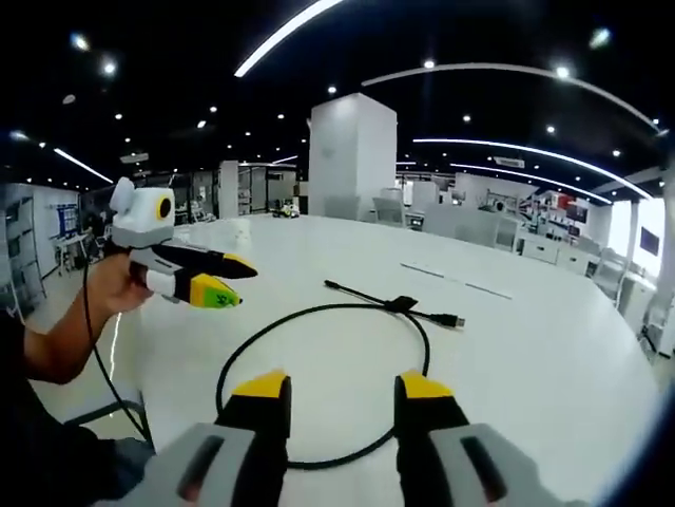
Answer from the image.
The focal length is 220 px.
In terms of distance from the camera, does the point at (474,179) exceed the point at (377,181)? Reply YES or NO. -> YES
Which has more distance from the camera: the point at (354,284) or the point at (508,247)? -> The point at (508,247) is further.
Compared with the point at (278,157), is the point at (191,247) closer to the camera? Reply YES or NO. -> YES
